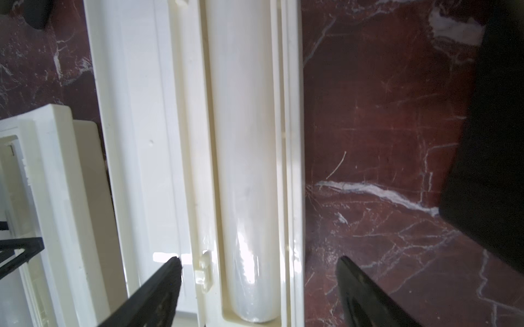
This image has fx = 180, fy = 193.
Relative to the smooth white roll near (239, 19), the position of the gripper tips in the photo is lower.
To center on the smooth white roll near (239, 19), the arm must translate left.
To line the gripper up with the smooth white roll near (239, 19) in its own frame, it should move 13 millimeters left and 110 millimeters up.
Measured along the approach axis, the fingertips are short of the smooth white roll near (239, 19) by 76 millimeters.
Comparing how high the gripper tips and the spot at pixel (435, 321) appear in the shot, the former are higher.
